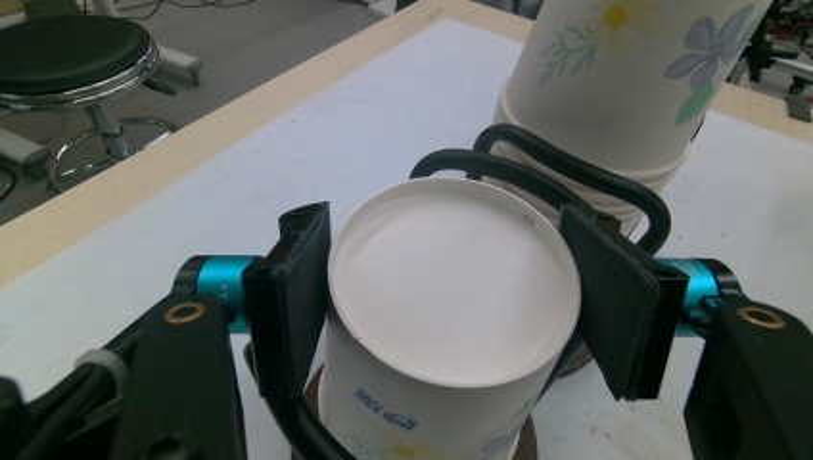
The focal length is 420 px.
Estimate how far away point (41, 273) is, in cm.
23.7
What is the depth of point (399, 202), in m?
0.106
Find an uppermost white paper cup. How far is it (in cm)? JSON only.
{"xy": [453, 275], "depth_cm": 9.2}
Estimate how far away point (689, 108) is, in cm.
12.3
